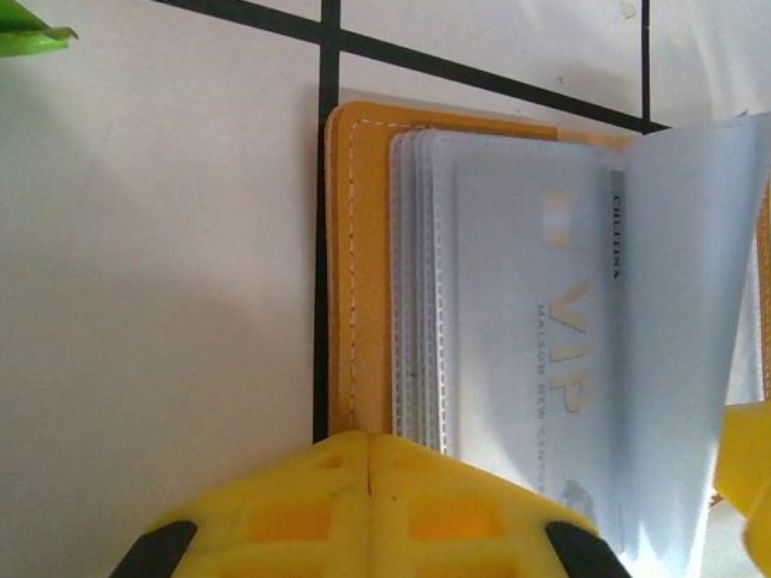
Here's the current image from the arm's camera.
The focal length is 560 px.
- Swinging the camera right or left: which one points it more away from the stiff VIP card @ (540,341)?
- left
- If you stood in front of the camera looking at it, would the stiff VIP card @ (540,341) be on your right?
- no
